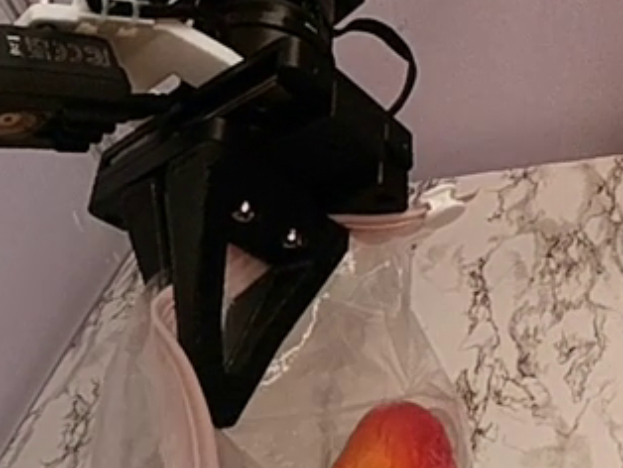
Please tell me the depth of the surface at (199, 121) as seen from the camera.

The camera is 8.0 inches from the surface at (199, 121).

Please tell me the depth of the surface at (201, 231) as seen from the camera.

The camera is 7.5 inches from the surface at (201, 231).

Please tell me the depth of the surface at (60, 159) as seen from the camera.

The camera is 33.8 inches from the surface at (60, 159).

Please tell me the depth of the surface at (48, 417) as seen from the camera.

The camera is 26.9 inches from the surface at (48, 417).

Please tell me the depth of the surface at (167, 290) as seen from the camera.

The camera is 7.6 inches from the surface at (167, 290).

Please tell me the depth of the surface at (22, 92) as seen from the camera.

The camera is 6.1 inches from the surface at (22, 92).

